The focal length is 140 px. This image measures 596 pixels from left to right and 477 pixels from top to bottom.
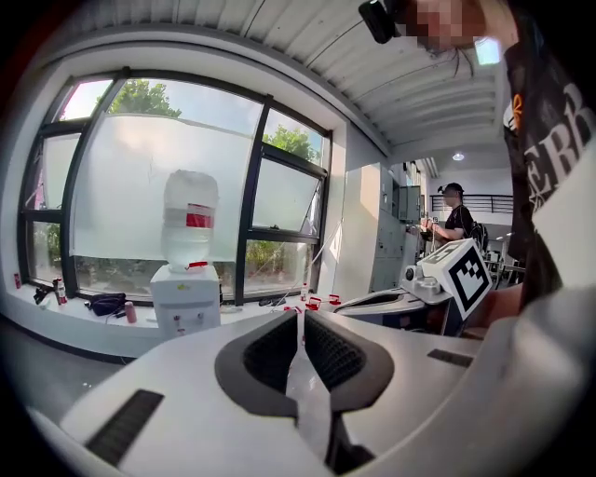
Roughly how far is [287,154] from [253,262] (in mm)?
1186

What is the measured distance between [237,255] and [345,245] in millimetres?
1052

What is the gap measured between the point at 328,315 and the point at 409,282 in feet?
0.52

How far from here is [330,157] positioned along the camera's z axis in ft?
5.46

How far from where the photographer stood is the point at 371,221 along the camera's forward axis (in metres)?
1.21

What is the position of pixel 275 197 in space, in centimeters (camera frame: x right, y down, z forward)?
(-25.3, -44.3, 139.2)

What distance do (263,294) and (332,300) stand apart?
712 millimetres

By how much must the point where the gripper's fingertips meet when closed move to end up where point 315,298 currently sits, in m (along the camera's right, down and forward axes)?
(0.137, 0.503, 1.175)

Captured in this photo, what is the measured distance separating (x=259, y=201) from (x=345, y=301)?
1.32m

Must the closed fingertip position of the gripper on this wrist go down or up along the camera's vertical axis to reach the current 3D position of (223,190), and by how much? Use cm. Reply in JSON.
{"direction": "up", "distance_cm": 49.5}

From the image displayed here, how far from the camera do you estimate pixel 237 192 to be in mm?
1184

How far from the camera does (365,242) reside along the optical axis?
124.5 cm

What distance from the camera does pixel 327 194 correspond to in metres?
1.70

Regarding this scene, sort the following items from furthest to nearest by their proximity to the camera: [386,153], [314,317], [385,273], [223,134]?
[386,153] → [385,273] → [223,134] → [314,317]

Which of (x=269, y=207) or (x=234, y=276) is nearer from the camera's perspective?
(x=234, y=276)

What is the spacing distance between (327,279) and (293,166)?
133.7 cm

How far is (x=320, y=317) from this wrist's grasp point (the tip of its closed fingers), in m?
0.02

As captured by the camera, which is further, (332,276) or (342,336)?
(332,276)

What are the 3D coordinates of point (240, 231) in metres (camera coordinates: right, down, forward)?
(-0.511, -0.077, 1.162)

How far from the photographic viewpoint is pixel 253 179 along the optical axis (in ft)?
3.88

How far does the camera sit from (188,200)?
50.7cm

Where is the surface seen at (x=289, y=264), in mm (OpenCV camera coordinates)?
(-127, 280, 1639)

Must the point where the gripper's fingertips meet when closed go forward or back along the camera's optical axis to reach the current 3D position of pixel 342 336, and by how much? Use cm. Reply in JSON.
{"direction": "back", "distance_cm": 4.2}

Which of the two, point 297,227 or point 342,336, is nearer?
point 342,336

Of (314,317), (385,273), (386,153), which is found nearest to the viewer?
(314,317)

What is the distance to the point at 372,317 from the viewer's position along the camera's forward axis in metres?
0.14

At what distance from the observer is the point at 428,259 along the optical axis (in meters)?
0.17
